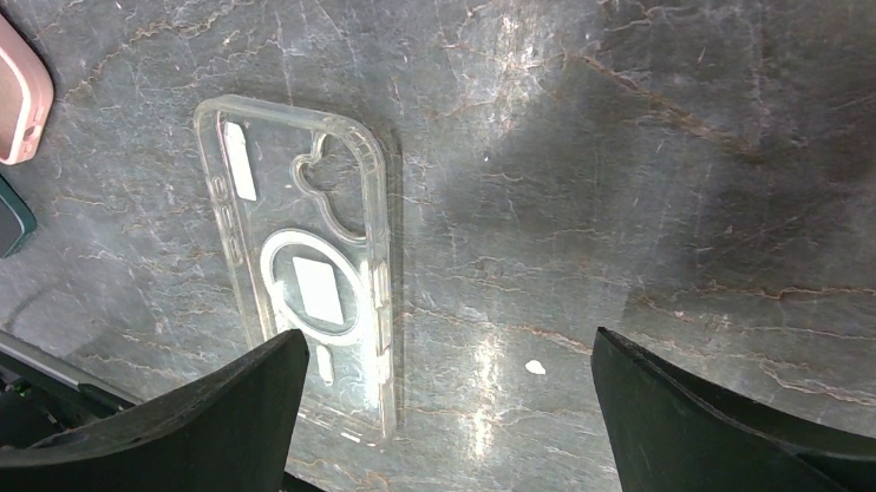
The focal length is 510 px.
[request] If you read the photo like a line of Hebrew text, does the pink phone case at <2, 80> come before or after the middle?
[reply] After
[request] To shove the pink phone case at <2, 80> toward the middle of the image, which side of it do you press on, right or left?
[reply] Left
